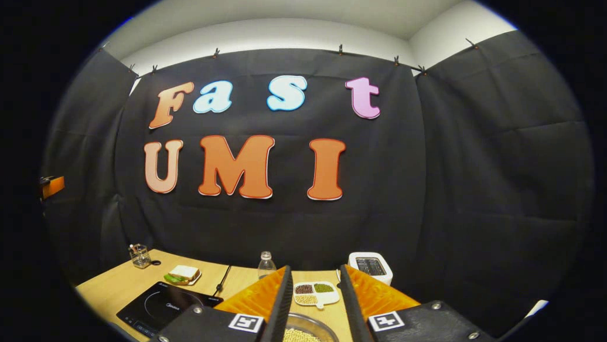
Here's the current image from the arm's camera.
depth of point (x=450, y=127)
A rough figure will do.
67 cm
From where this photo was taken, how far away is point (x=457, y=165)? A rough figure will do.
62 cm
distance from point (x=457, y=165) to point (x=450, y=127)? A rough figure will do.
21 cm
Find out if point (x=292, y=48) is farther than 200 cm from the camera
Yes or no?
no
